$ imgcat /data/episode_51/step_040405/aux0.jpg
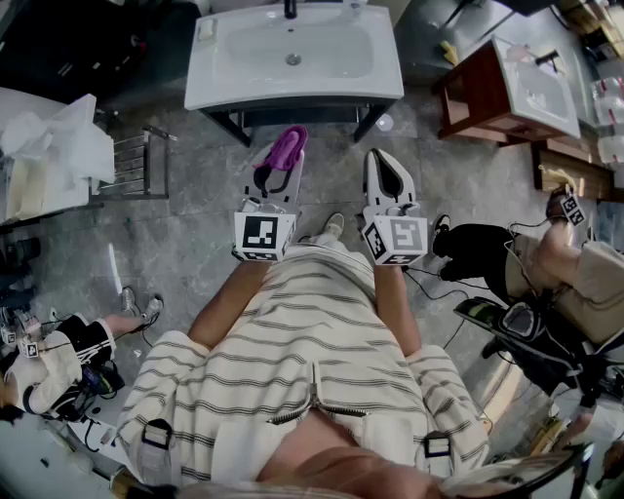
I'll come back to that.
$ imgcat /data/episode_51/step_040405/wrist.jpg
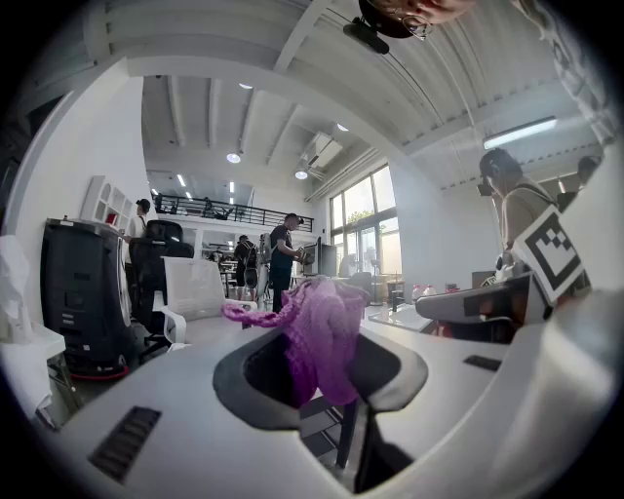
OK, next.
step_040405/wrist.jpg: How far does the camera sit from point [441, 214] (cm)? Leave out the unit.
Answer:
274
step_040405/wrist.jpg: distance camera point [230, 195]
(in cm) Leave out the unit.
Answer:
636
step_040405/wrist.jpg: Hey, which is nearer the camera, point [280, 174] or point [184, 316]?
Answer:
point [184, 316]
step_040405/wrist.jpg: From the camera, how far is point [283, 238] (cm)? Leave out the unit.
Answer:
181
